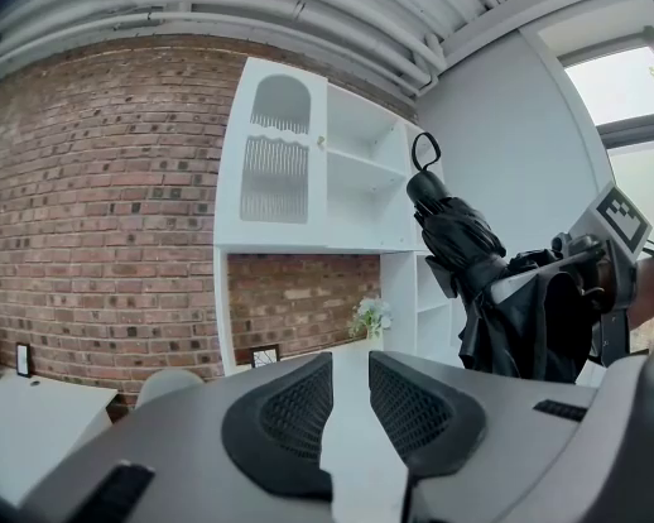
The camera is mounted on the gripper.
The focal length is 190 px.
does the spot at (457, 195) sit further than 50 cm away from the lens Yes
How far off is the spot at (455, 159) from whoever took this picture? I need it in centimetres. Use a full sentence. The estimated depth of the spot at (455, 159) from the camera is 103.3 cm.
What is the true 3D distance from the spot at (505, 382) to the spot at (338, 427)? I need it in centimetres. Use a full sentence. Measured point to point, the spot at (505, 382) and the spot at (338, 427) are 54.8 cm apart.
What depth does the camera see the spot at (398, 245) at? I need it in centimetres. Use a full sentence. The spot at (398, 245) is at a depth of 68.7 cm.
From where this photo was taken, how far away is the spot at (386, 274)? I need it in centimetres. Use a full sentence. The depth of the spot at (386, 274) is 87.2 cm.
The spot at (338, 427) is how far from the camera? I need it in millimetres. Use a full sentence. The distance from the camera to the spot at (338, 427) is 420 mm.
